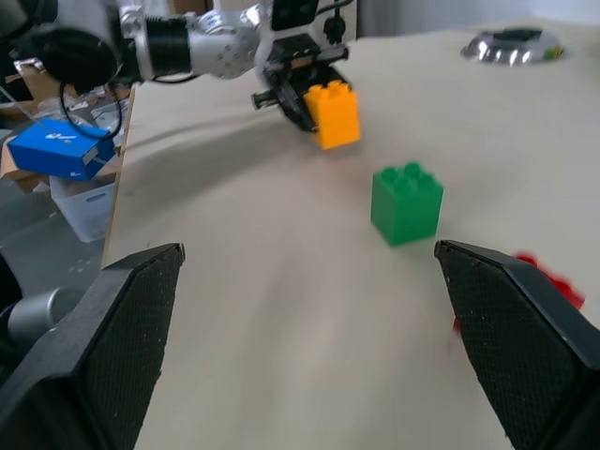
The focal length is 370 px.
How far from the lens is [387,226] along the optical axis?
23.1 cm

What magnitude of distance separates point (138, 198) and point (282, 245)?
0.145m

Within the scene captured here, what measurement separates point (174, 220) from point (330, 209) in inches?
4.62

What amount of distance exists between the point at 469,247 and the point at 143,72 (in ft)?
1.169

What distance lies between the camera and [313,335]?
0.184 m

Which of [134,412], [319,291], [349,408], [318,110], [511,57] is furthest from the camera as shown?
[511,57]

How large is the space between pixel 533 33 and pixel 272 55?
432mm

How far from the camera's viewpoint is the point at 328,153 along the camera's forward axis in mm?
335

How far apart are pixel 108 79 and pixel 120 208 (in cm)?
11.6

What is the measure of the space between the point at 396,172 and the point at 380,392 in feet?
0.416

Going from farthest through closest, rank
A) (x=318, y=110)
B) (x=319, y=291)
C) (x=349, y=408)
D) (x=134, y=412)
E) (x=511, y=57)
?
1. (x=511, y=57)
2. (x=318, y=110)
3. (x=319, y=291)
4. (x=349, y=408)
5. (x=134, y=412)

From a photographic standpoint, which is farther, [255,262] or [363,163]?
[363,163]

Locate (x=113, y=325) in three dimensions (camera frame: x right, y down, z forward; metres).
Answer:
(-0.031, 0.018, 0.063)

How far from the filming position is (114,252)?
0.255 meters

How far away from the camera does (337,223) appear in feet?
0.840

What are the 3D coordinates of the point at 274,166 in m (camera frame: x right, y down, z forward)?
(-0.019, -0.050, 0.327)

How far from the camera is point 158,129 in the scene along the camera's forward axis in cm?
42.8

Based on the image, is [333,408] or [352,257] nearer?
[333,408]

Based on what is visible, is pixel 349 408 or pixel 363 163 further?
pixel 363 163

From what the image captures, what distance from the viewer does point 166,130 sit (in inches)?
16.65

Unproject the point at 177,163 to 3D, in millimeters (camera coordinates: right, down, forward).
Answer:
(-113, -57, 353)

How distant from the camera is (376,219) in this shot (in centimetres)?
24.5

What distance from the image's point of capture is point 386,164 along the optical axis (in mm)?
311
